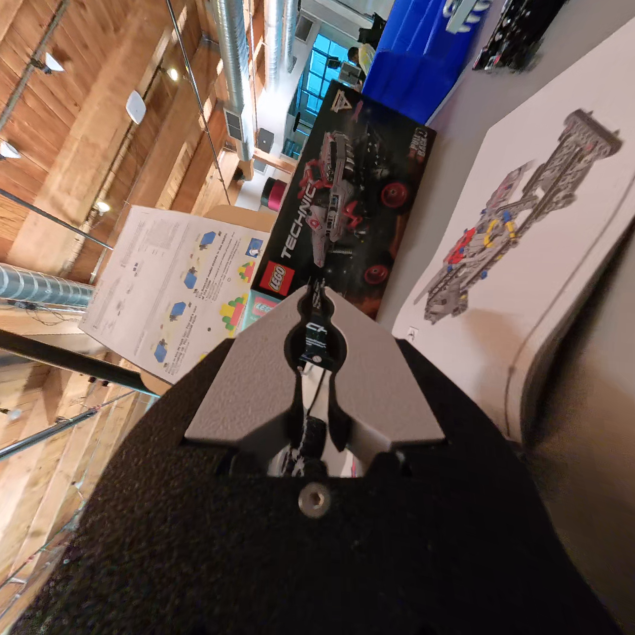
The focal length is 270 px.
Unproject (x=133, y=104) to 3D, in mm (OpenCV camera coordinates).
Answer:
(-1991, -2305, 2877)

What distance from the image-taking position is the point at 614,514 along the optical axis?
2.89 inches

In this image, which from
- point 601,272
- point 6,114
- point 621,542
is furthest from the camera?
point 6,114

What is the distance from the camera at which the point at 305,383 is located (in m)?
0.53

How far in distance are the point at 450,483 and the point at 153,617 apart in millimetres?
55

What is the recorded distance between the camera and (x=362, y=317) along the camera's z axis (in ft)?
0.36

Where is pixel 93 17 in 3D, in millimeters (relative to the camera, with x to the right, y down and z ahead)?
(-2180, -2924, 2592)

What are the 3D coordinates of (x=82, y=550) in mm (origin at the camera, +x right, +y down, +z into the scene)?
(-40, 40, 46)

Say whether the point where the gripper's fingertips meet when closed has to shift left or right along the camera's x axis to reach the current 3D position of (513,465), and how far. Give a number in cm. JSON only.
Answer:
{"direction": "right", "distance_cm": 4.4}

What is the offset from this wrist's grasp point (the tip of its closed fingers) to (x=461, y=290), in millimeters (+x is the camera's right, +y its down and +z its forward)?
(86, -2, 7)

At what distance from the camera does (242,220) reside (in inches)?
17.80

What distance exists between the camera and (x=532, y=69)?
18.3 centimetres

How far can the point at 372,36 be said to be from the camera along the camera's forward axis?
10.668 feet

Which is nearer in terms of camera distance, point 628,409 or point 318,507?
point 318,507

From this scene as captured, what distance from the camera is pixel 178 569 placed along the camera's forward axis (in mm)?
42

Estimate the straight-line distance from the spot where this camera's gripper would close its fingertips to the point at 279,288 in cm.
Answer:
13.7

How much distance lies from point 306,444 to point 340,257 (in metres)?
0.22

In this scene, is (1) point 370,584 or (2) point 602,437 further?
(2) point 602,437

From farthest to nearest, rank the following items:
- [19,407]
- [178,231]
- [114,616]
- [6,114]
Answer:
[19,407]
[6,114]
[178,231]
[114,616]

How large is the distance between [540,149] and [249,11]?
20.954 feet

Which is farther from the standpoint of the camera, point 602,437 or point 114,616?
point 602,437

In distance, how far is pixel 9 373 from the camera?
3.11 meters

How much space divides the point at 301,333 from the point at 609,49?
7.94 inches

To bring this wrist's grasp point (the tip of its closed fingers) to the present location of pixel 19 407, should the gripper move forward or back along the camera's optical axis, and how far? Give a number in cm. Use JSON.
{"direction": "forward", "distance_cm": 329.4}

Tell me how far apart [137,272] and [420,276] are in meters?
0.52

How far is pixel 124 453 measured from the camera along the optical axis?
6.1 centimetres

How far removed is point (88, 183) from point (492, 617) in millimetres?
3939
